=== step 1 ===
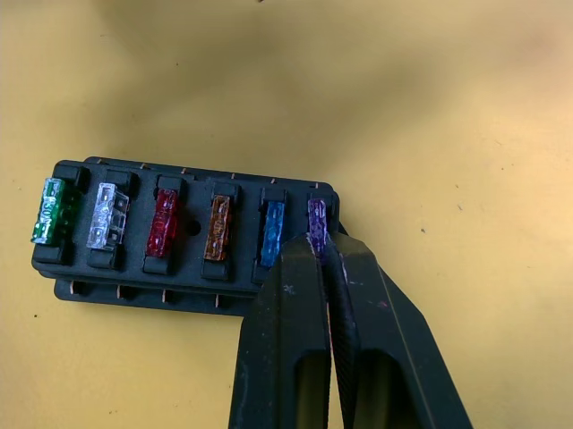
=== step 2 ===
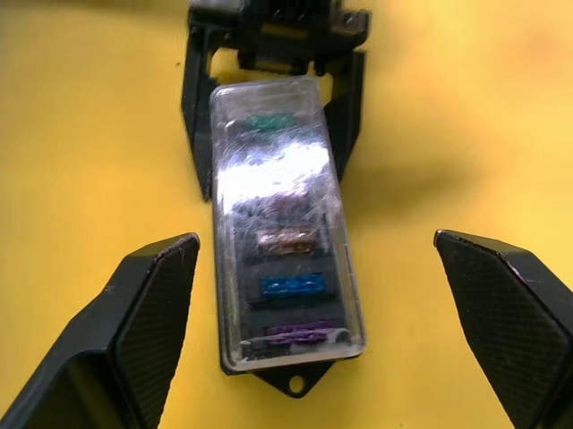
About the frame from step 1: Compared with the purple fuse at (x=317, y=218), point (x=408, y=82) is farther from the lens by 6.3 cm.
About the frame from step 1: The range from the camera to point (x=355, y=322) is 6.3 cm.
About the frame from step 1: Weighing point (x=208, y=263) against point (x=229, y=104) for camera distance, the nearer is point (x=208, y=263).
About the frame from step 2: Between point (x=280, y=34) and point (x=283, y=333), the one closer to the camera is point (x=283, y=333).
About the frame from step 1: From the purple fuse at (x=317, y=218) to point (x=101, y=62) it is 12.6 cm.
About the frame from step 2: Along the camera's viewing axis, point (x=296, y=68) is 17.3 cm out.
